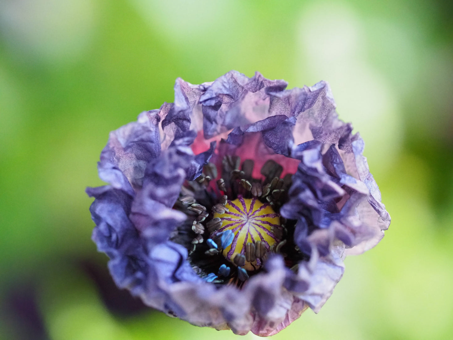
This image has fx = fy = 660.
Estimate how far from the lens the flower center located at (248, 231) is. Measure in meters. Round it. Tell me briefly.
It's about 0.17 meters away.

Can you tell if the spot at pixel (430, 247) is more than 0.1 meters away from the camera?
yes

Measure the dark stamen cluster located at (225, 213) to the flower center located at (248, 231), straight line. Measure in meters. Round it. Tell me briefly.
My estimate is 0.01 meters.

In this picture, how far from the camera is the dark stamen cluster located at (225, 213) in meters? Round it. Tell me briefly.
About 0.18 meters from the camera.

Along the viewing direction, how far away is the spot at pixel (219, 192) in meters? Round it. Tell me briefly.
It's 0.18 meters away.

